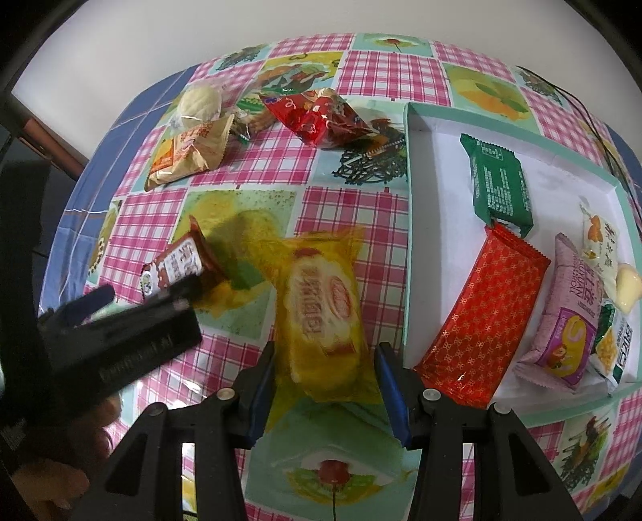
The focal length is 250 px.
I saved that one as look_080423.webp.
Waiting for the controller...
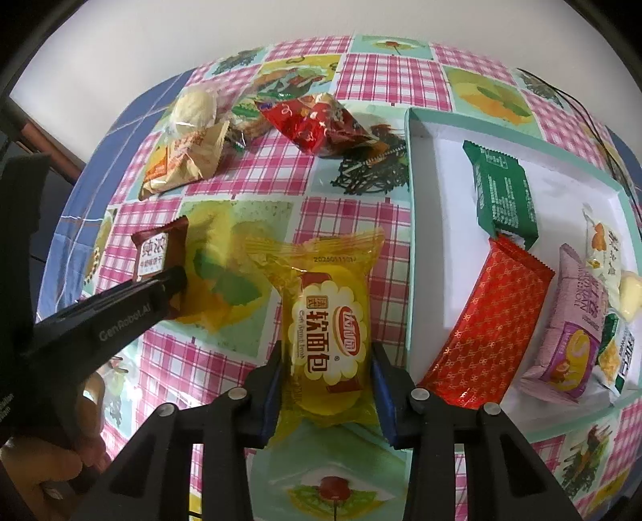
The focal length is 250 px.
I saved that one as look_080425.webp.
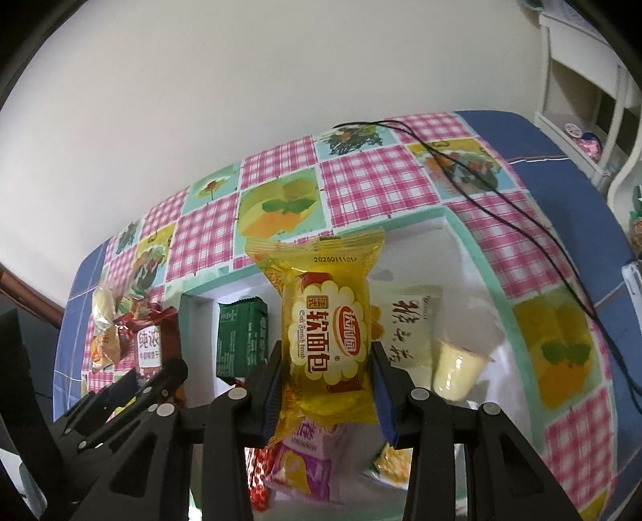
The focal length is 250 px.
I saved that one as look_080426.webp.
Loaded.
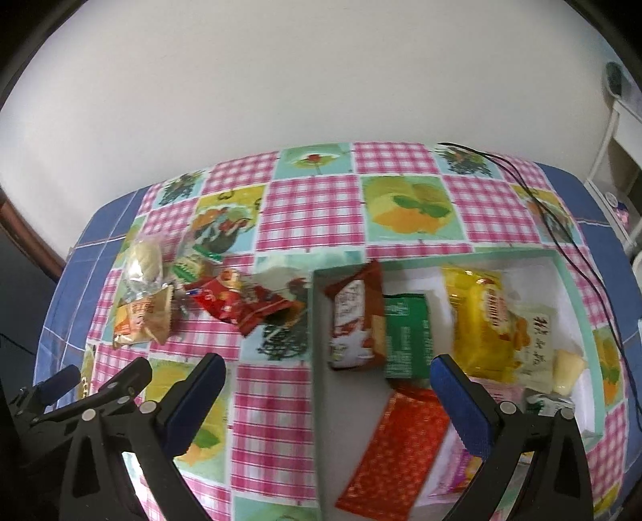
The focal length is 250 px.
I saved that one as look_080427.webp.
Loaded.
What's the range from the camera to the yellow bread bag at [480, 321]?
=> roughly 152mm
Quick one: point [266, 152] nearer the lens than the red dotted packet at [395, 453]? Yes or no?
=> no
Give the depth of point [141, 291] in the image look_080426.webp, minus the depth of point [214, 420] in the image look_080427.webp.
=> 123mm
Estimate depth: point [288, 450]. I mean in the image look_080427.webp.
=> roughly 167mm
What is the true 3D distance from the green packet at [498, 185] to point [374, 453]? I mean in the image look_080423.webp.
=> roughly 192mm
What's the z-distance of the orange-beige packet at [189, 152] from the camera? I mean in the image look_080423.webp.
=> roughly 175mm
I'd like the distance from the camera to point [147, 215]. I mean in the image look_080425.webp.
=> roughly 203mm
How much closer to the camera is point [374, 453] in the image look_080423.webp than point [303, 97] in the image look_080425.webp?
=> 27mm
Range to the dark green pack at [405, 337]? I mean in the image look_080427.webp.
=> roughly 176mm
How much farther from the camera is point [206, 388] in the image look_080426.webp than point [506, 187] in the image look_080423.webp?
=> 85mm
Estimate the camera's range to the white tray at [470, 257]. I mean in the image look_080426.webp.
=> roughly 188mm
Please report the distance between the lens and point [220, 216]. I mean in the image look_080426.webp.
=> roughly 317mm
